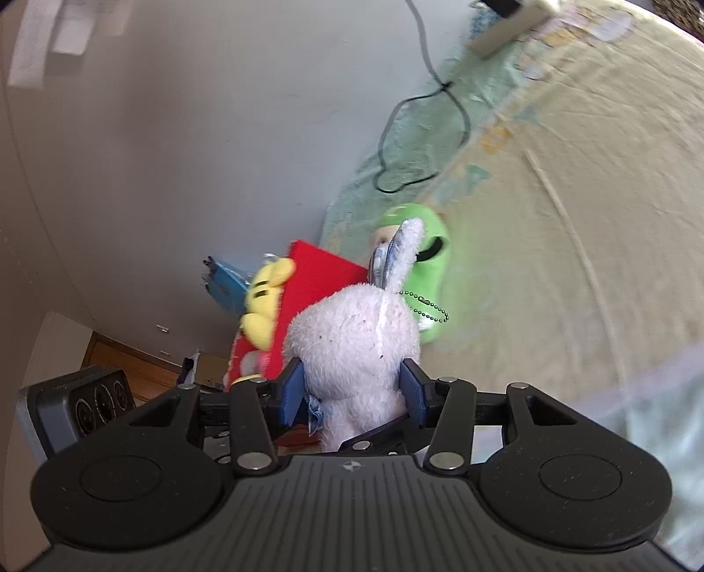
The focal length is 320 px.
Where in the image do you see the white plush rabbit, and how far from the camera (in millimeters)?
(357, 338), 131 millimeters

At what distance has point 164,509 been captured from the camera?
0.037 meters

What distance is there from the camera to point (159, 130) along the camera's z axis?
2.166 feet

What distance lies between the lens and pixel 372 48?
496 millimetres

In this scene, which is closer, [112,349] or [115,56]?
[115,56]

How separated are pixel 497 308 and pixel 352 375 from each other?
14.9cm

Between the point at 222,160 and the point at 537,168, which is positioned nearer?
the point at 537,168

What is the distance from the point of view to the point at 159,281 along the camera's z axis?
1.289 metres

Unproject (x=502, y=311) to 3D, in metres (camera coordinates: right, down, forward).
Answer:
(0.109, 0.020, 0.222)

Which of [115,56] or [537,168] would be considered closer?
[537,168]

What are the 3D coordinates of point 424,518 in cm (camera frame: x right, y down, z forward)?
(1.1, 3.7, 4.1)

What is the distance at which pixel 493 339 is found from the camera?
22.0 cm

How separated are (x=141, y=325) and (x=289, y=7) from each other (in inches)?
78.95

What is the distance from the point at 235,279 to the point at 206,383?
585 mm

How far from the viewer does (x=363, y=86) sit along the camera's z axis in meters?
0.567

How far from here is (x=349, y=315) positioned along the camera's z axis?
137 millimetres

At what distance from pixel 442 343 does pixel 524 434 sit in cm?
21.5

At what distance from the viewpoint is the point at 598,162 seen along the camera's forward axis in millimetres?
171
